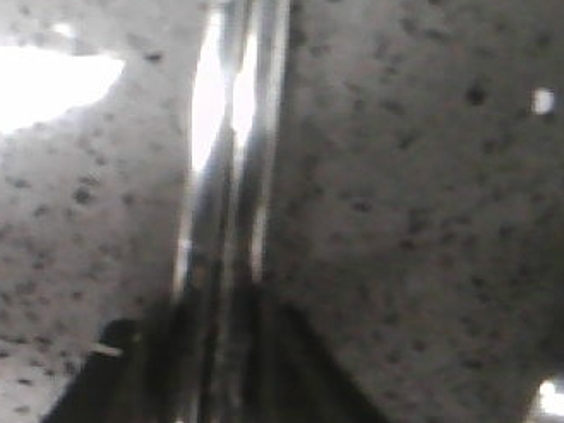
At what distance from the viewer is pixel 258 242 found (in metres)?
0.12

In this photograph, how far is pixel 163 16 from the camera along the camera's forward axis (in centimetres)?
11.0

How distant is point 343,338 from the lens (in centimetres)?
13.0

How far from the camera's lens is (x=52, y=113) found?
113 millimetres

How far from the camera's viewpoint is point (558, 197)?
124 millimetres

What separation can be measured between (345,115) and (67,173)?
40mm

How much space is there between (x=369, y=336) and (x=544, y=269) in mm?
27

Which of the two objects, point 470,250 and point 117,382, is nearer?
point 117,382

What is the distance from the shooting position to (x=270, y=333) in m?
0.11

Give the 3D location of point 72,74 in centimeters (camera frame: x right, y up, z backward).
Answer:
(-2.8, 1.9, -11.1)

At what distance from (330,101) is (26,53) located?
0.137ft

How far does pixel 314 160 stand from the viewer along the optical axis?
11.9 cm

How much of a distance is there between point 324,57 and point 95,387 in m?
0.05

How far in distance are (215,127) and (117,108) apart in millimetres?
14

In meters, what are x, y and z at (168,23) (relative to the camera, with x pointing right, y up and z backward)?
(-0.015, 0.025, -0.110)

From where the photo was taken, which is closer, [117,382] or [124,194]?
[117,382]

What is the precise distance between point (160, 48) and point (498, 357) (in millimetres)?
68

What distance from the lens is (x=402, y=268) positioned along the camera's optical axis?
12.6cm

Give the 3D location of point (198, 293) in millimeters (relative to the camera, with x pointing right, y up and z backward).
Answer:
(-12, -12, -124)

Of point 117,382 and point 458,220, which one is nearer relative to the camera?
point 117,382

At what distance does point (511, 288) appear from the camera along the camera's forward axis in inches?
5.07
